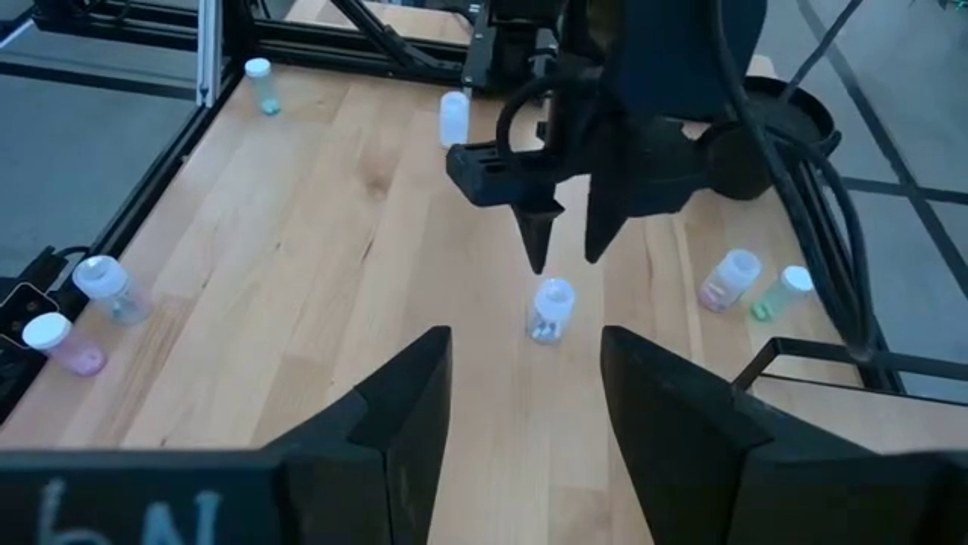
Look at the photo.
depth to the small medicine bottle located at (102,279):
39 cm
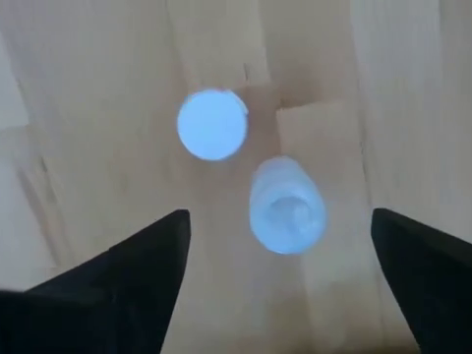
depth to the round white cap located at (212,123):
12 cm
